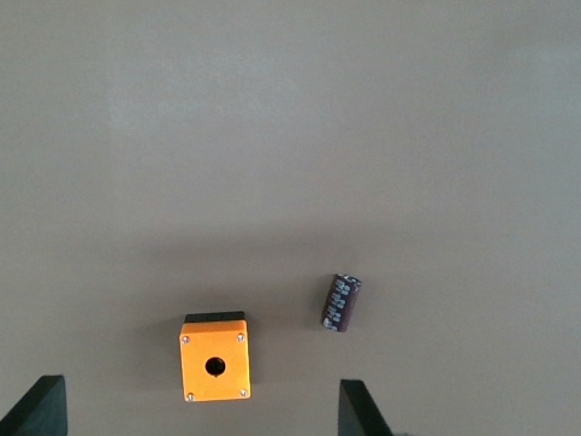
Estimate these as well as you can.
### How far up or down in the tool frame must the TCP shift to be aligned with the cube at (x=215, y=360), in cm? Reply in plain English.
The gripper's vertical error to the cube at (x=215, y=360), expressed in its own frame, is 13.7 centimeters down.

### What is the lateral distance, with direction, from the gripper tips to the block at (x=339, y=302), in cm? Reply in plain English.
To line the gripper up with the block at (x=339, y=302), it needs to move 13.1 centimeters right.

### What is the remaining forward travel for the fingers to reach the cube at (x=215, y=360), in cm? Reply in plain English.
In the pointing direction, the distance still to close between the jaws and the cube at (x=215, y=360) is 34.3 centimeters.

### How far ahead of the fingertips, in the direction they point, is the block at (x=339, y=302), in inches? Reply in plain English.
Looking down the gripper's axis, the fingertips are behind the block at (x=339, y=302) by 14.2 inches.

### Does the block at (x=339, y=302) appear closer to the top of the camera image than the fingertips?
Yes.

